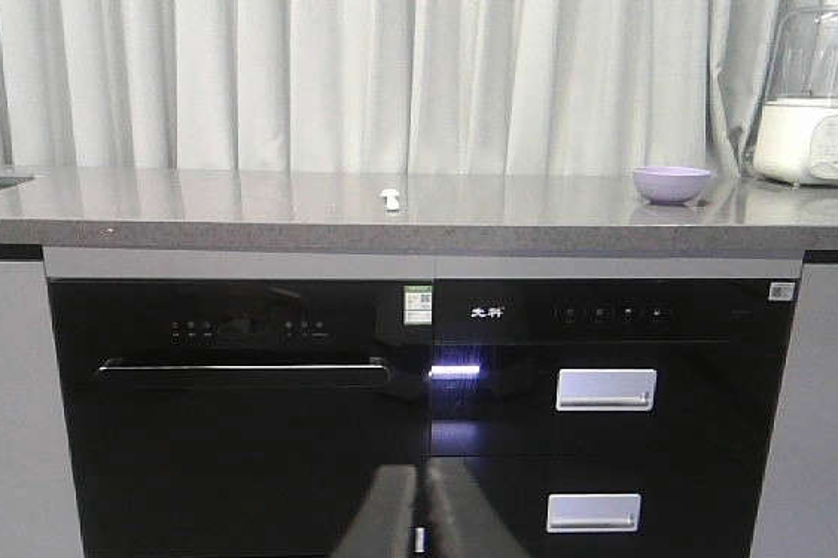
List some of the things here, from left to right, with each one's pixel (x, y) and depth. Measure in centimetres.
- purple bowl: [661, 185], 127.2 cm
- small white object: [779, 290], 118.4 cm

